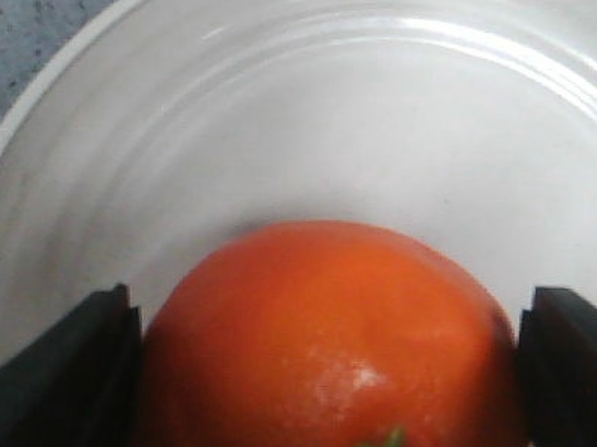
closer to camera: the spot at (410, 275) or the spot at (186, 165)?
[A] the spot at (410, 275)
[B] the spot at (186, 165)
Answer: A
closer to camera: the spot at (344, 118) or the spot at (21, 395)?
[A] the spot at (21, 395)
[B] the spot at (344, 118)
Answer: A
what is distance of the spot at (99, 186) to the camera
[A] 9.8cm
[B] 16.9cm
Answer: B
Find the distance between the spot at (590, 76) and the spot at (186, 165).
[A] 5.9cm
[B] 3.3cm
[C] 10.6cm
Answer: C
